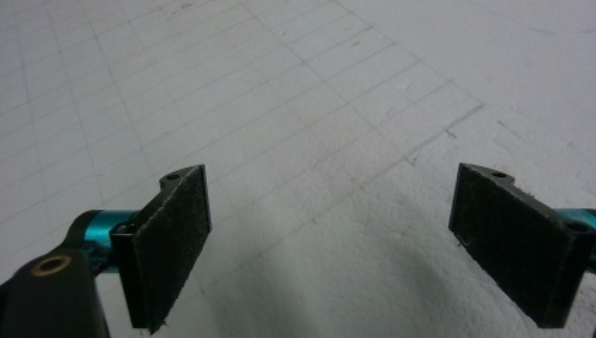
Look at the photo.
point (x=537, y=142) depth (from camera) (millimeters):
126
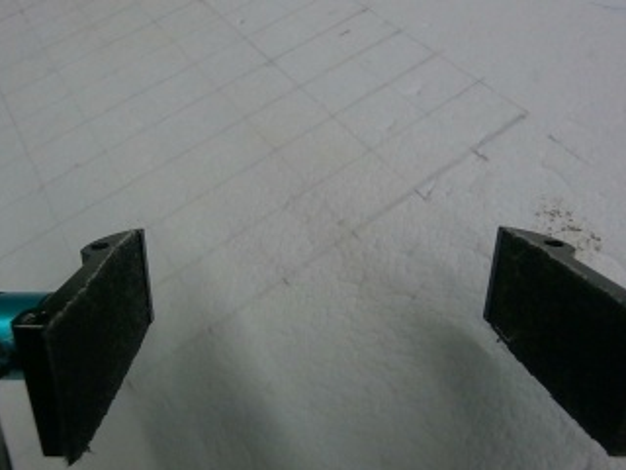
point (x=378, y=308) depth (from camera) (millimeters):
112
